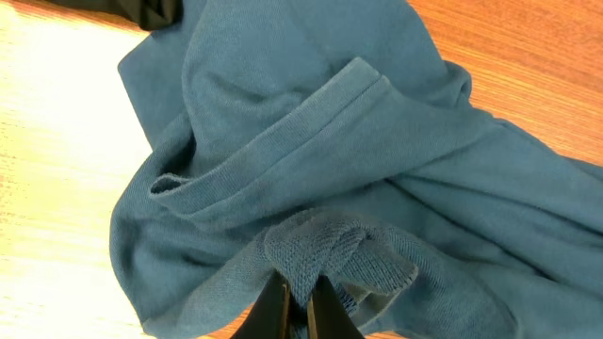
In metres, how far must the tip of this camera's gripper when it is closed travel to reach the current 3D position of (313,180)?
0.095

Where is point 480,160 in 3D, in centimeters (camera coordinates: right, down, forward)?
(12.3, -0.7, 20.9)

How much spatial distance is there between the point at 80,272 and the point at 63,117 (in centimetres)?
11.0

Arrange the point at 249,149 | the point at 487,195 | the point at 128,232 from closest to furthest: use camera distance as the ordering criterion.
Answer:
1. the point at 249,149
2. the point at 128,232
3. the point at 487,195

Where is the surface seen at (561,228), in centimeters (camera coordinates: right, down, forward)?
(19.9, 4.5, 23.3)

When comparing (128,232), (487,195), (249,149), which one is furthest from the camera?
(487,195)

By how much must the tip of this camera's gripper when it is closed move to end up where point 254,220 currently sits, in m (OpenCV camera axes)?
(-0.029, -0.001, 0.102)

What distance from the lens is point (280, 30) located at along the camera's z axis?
0.181 meters

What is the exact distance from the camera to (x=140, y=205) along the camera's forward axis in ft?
0.614

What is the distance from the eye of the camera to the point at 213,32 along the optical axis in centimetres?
18.1

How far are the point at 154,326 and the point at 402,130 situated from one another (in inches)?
7.84

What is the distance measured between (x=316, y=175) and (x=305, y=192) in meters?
0.012

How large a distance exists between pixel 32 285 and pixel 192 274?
11.6 centimetres

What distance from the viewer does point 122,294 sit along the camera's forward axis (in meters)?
0.218

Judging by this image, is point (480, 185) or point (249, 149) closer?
point (249, 149)

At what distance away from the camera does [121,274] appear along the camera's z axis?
20.0 cm

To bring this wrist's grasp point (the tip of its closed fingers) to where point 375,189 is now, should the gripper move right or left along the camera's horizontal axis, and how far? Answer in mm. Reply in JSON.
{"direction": "right", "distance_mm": 55}

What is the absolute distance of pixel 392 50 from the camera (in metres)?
0.207

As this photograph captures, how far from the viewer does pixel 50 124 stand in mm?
211

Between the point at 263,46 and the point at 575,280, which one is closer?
the point at 263,46

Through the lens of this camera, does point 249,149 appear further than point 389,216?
No

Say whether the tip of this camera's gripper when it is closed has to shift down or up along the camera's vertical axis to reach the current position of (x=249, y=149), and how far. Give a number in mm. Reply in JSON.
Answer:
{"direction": "up", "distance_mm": 46}

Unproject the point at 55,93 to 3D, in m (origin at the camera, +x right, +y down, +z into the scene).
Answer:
(-0.172, -0.054, 0.211)

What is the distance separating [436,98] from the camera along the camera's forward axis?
206 millimetres

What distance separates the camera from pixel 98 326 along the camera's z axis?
0.217 m

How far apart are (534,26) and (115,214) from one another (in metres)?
0.354

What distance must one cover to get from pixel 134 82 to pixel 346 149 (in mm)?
154
